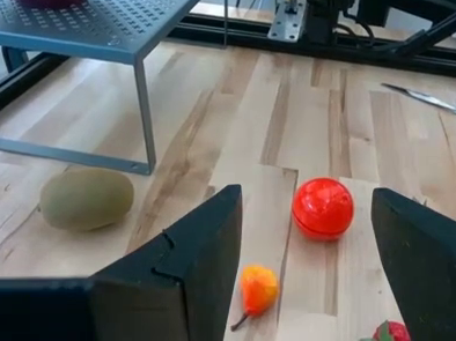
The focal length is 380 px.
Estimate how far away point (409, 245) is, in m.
0.083
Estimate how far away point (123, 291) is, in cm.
4.0
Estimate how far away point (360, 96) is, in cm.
53.7
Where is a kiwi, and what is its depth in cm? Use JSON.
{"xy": [87, 195], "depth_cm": 29.7}
